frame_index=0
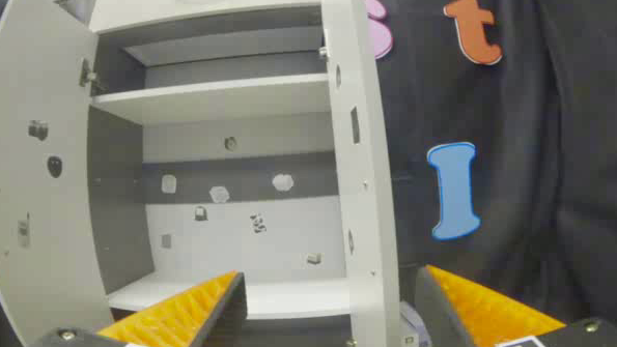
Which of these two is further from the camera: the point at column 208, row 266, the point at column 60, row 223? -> the point at column 208, row 266
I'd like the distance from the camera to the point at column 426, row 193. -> approx. 88.7 centimetres
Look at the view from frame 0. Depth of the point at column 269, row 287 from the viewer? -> approx. 69.7 centimetres
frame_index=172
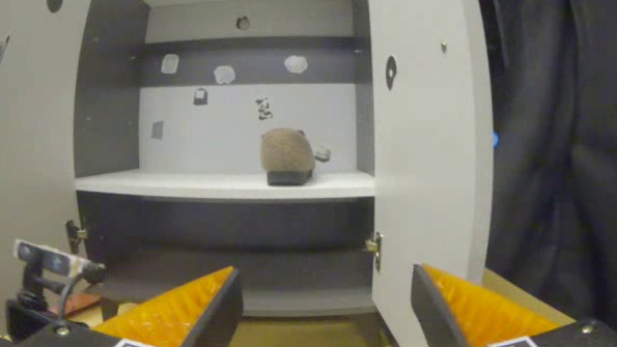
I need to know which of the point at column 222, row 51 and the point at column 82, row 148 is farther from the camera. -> the point at column 222, row 51
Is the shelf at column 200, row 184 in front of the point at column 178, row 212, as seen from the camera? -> yep
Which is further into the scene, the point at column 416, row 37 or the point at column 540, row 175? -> the point at column 540, row 175
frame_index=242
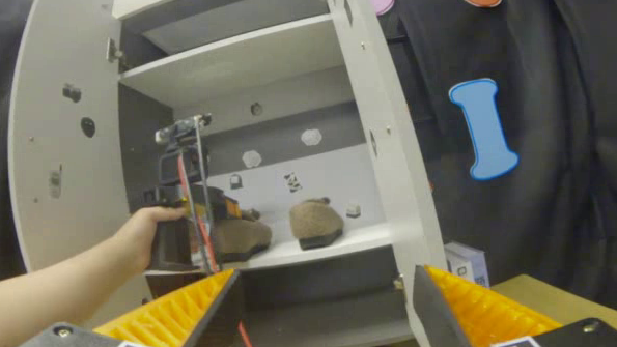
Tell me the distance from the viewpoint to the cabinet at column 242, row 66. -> approx. 71.5 centimetres
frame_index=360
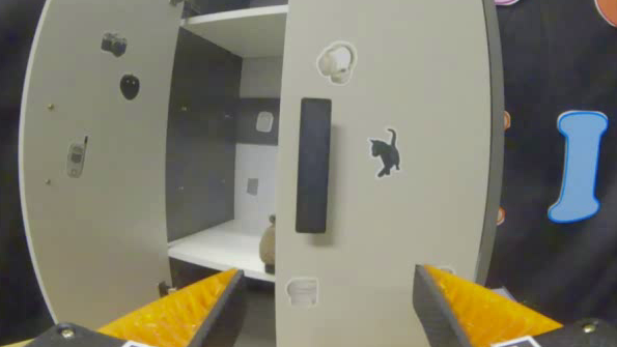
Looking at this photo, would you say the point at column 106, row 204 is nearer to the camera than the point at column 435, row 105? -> nope
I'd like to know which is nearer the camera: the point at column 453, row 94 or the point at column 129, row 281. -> the point at column 453, row 94
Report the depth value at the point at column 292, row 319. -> approx. 35.2 centimetres
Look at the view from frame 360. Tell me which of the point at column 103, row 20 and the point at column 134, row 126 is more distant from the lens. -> the point at column 134, row 126
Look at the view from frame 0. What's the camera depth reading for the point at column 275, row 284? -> approx. 72.2 centimetres
